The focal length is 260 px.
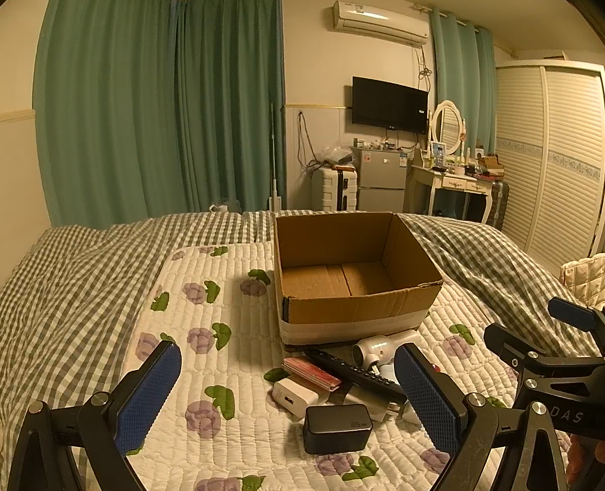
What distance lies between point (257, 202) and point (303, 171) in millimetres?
510

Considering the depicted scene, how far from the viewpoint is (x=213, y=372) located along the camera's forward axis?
0.929ft

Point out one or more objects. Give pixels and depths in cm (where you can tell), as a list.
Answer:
- floral white quilt [212, 361]: 29.8 cm
- black charger block [337, 427]: 20.4 cm
- white adapter [295, 397]: 25.1 cm
- black remote [356, 373]: 27.7 cm
- grey checked bedspread [41, 310]

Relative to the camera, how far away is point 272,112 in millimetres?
2076

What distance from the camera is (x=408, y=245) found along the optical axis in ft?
1.354

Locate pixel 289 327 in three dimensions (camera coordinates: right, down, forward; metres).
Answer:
(-0.016, 0.101, 0.309)

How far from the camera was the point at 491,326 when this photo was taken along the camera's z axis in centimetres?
13.5

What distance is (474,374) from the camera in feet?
0.920

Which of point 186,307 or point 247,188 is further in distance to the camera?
point 247,188

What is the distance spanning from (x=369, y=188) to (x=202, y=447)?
1969 millimetres

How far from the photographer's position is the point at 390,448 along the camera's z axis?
0.686 ft

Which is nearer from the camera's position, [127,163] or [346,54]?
[127,163]

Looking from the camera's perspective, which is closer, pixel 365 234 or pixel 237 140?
pixel 365 234

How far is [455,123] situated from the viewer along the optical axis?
2.031 meters

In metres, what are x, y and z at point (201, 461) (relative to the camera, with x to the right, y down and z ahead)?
(-0.098, 0.214, 0.180)

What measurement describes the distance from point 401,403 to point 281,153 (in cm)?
220.3

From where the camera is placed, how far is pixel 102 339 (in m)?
0.244

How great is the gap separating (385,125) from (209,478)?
245.3cm
